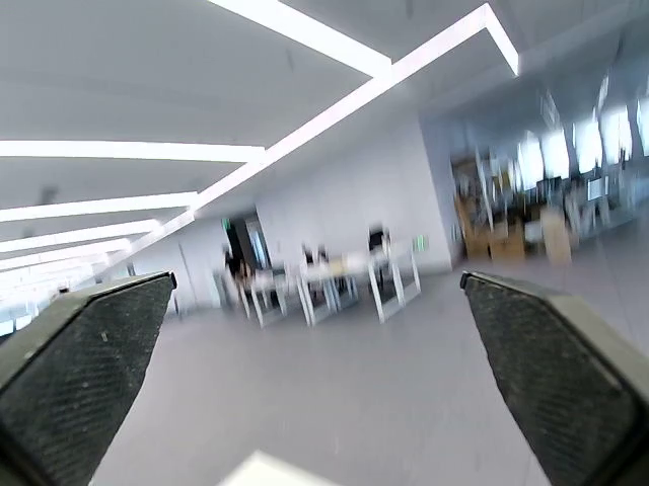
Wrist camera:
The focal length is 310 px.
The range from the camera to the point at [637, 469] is 1.9 in.
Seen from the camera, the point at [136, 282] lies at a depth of 3.3 in.
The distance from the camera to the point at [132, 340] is 3.2 in.
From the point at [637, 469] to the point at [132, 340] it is 4.2 in.
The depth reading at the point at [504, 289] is 3.1 in.
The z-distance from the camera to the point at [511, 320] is 3.0 in.
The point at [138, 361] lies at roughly 3.3 in from the camera.
